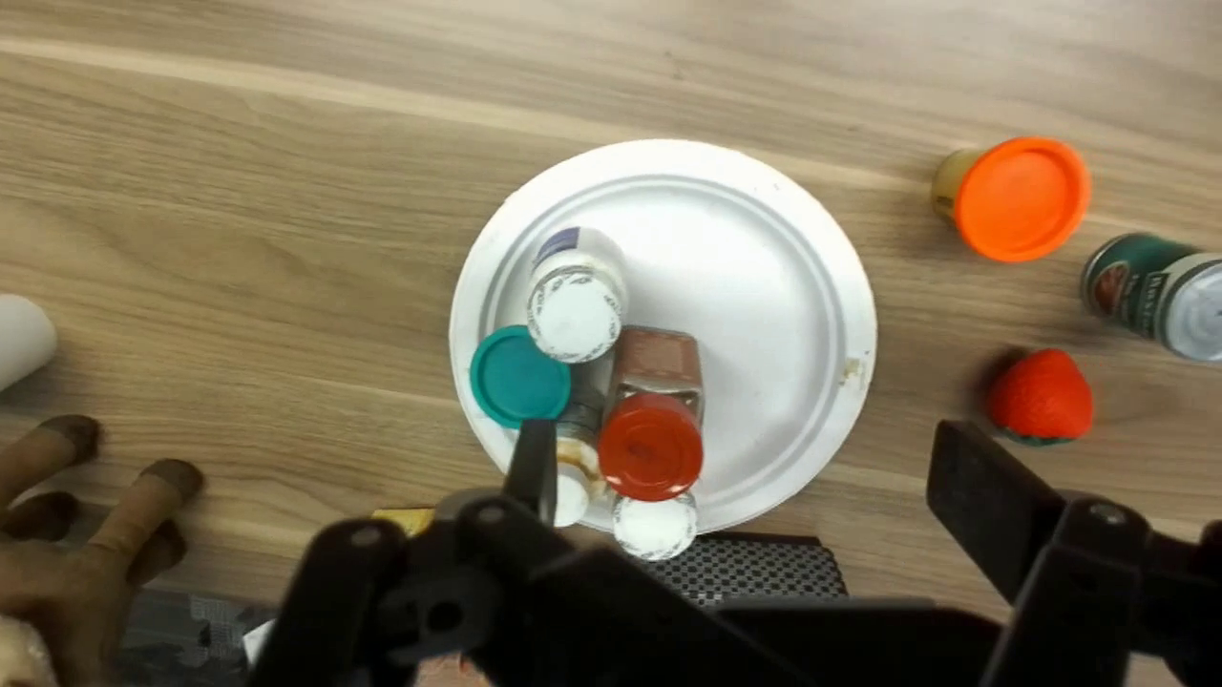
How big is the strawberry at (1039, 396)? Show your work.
True span ≈ 4.4 cm
Edges: (1039, 350), (1039, 440)
Span in the image = 440 − 350 = 90 px
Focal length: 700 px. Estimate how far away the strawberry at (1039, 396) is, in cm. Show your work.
Depth = focal length × true span ÷ span in the image = 700 × 4.4 ÷ 90 = 34.2 cm
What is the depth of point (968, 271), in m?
0.359
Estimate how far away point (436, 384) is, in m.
0.399
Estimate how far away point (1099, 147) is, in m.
0.335
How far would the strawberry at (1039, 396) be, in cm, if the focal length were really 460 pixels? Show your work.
Depth = focal length × true span ÷ span in the image = 460 × 4.4 ÷ 90 = 22.5 cm
